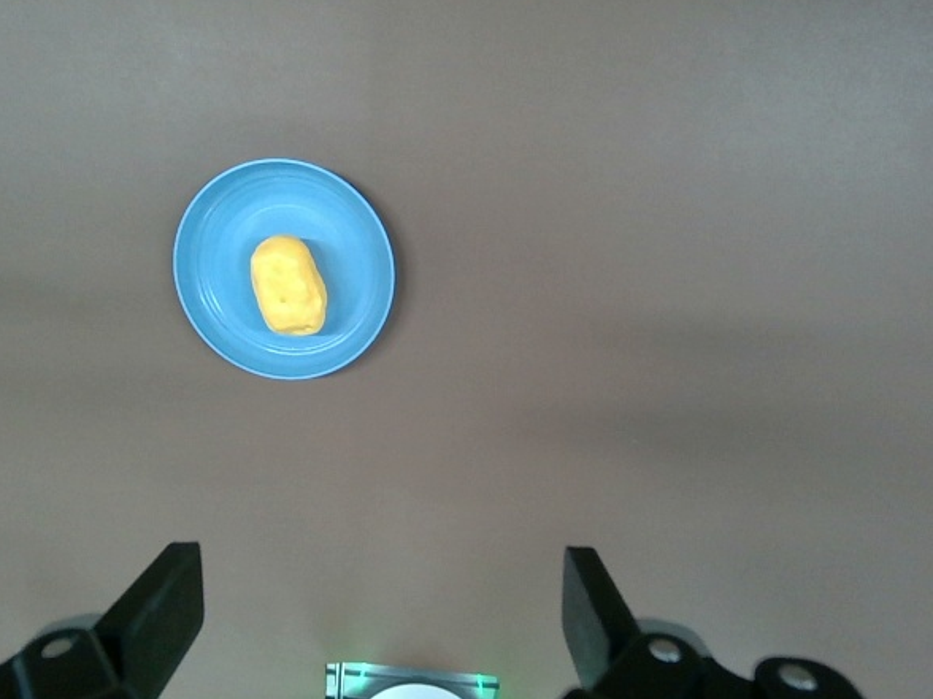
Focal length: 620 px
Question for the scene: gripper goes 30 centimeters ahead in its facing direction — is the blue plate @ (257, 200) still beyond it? Yes
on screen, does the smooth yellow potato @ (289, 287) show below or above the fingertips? Above
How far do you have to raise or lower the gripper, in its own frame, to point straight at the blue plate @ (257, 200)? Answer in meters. Up: 0.136 meters
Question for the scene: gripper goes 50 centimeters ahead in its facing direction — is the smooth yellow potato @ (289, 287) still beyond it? No
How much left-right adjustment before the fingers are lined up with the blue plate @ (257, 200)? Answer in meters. Left: 0.138 meters
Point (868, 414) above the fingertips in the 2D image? Yes
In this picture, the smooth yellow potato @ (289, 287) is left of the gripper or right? Left
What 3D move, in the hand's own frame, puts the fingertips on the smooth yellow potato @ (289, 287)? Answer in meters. Left: 0.104 meters, up: 0.060 meters, forward: 0.369 meters
